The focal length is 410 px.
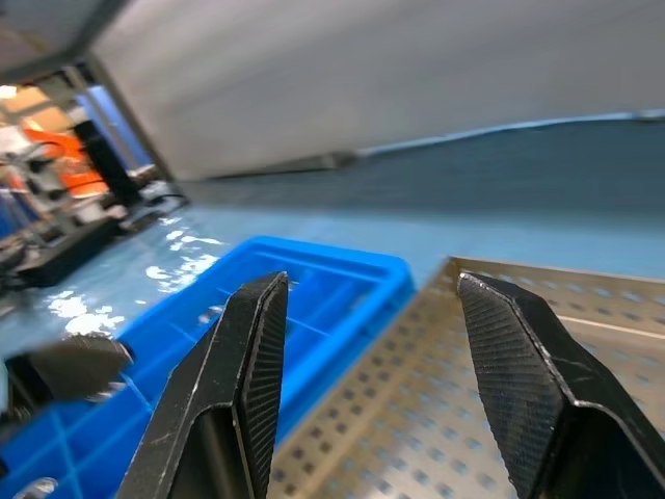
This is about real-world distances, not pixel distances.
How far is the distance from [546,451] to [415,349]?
22.3 cm

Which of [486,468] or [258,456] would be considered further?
[486,468]

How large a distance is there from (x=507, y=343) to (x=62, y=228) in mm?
1321

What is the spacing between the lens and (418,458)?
0.223 meters

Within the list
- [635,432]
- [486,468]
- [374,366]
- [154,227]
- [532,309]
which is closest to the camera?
[635,432]

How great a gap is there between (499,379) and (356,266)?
0.769 ft

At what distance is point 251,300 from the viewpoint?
0.080 m

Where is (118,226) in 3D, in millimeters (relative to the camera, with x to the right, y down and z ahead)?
(-490, -55, 963)

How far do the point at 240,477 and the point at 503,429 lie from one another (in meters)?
0.050

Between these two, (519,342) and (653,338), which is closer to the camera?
(519,342)

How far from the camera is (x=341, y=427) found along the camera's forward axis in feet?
0.799

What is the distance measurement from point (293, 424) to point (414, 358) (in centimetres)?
9.9

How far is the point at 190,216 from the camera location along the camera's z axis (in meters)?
0.851

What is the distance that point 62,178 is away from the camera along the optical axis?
110.6 centimetres

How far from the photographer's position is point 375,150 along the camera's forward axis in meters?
0.717

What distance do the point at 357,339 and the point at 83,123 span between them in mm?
1200

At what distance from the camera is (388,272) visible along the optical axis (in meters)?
0.287

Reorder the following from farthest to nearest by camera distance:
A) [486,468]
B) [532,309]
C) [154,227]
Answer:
[154,227] > [486,468] > [532,309]

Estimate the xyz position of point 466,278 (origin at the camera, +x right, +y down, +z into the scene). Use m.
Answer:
(0.034, 0.007, 0.101)

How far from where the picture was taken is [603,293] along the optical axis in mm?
235

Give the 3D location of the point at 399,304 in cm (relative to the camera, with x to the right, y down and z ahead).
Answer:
(4.8, 3.6, 27.0)

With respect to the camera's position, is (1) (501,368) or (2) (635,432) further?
(1) (501,368)

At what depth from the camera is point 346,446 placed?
0.797 feet
